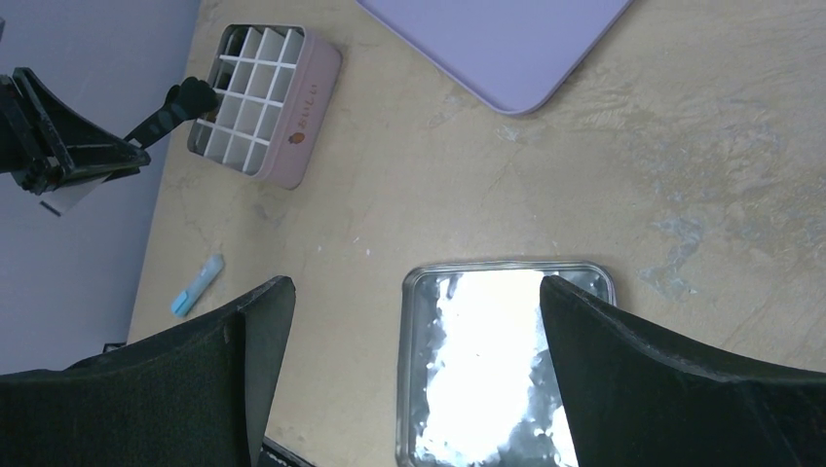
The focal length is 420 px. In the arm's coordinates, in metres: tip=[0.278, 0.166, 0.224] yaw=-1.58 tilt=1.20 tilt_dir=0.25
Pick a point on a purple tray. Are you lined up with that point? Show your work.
Purple tray: at (508, 46)
Going straight down, the gripper lands at: (575, 310)
Error right in the picture ≈ -0.035 m
Error up in the picture ≈ 0.239 m
Picture right, in the arm's axes = (cos(yaw), sin(yaw)) = (cos(-1.58), sin(-1.58)) = (-0.009, -1.000)
Picture up, in the arm's axes = (-sin(yaw), cos(yaw)) = (1.000, -0.009)
Move = error right · picture right + error up · picture up = -0.035 · (-0.009, -1.000) + 0.239 · (1.000, -0.009) = (0.239, 0.033) m
New position = tip + move = (0.278, 0.166) + (0.239, 0.033) = (0.517, 0.199) m
Distance to move = √(0.239² + 0.033²) = 0.241 m
Lined up (within 0.02 m)? 0.241 ≥ 0.02, so no
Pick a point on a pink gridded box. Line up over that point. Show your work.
Pink gridded box: at (277, 65)
Going straight down, the gripper lands at: (575, 310)
Error right in the picture ≈ -0.296 m
Error up in the picture ≈ 0.289 m
Picture right, in the arm's axes = (cos(yaw), sin(yaw)) = (cos(-1.58), sin(-1.58)) = (-0.009, -1.000)
Picture up, in the arm's axes = (-sin(yaw), cos(yaw)) = (1.000, -0.009)
Move = error right · picture right + error up · picture up = -0.296 · (-0.009, -1.000) + 0.289 · (1.000, -0.009) = (0.292, 0.293) m
New position = tip + move = (0.278, 0.166) + (0.292, 0.293) = (0.570, 0.459) m
Distance to move = √(0.292² + 0.293²) = 0.414 m
Lined up to begin with (within 0.02 m)? 0.414 ≥ 0.02, so no
